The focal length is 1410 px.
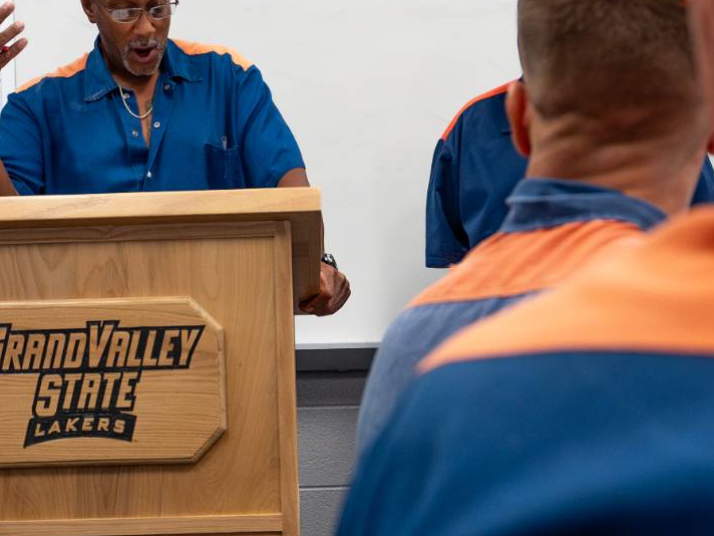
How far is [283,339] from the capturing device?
2101 millimetres

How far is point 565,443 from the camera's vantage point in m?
0.52

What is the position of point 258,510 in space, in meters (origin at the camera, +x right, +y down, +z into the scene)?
(-0.15, 0.36, 2.10)

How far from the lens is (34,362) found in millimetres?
2051

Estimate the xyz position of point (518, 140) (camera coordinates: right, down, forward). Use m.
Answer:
(0.17, -0.13, 1.54)

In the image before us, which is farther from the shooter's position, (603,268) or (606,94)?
(606,94)

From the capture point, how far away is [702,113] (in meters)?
1.47

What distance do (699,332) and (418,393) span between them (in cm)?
13

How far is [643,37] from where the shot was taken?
1.40 meters

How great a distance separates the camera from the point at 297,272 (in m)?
2.32

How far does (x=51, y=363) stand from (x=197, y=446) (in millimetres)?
247

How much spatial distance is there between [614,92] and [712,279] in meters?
0.92

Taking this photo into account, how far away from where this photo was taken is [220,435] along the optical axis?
2084 mm

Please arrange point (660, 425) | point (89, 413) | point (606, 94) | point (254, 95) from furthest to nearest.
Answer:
1. point (254, 95)
2. point (89, 413)
3. point (606, 94)
4. point (660, 425)

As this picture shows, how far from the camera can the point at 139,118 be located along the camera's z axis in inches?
124

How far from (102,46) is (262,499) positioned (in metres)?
1.42

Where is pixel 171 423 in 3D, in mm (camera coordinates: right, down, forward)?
(-273, 229, 2064)

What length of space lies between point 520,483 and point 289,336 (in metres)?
1.59

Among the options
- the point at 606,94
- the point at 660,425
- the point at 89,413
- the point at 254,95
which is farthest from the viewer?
the point at 254,95

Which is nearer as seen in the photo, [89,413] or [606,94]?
[606,94]

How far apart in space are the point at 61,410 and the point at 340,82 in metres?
1.66

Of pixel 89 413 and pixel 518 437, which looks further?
pixel 89 413

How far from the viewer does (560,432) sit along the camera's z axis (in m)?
0.52
